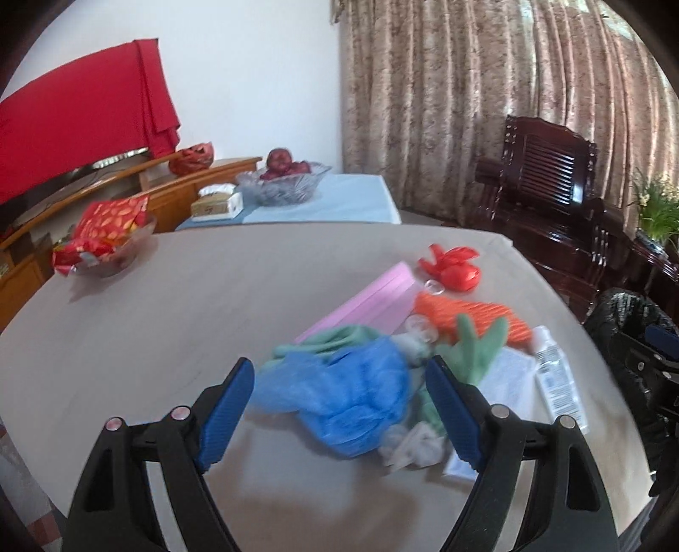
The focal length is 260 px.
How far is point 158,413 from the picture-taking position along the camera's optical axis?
180mm

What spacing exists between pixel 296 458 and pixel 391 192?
234.1cm

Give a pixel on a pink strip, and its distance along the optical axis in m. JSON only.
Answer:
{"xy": [374, 297], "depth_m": 0.294}

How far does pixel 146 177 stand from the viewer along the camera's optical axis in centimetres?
86.1

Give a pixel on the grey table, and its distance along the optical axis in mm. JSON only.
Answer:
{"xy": [170, 331], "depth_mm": 272}

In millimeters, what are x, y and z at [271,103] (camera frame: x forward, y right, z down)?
(1595, -528, -1434)

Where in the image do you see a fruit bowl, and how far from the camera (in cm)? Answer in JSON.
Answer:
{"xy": [284, 182], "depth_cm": 57.5}

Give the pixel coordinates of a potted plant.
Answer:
[658, 212]

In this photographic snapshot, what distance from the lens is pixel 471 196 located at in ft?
5.799

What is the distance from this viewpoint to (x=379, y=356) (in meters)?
0.187

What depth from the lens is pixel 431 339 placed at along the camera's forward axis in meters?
0.230

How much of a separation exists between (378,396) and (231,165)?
137.2cm

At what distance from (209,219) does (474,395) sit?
2.171 feet

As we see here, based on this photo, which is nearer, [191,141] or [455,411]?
[455,411]

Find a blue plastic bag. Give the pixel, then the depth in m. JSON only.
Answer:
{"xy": [352, 395], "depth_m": 0.167}

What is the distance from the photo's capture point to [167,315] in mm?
298

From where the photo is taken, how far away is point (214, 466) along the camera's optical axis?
0.489 ft

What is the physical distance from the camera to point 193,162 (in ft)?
3.437

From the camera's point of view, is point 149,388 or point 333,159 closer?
point 149,388

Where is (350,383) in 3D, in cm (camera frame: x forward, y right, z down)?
(17.2, 0.7, 6.5)

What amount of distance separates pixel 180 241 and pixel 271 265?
11.06 inches

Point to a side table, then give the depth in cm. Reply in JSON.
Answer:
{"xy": [340, 199], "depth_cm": 69.2}
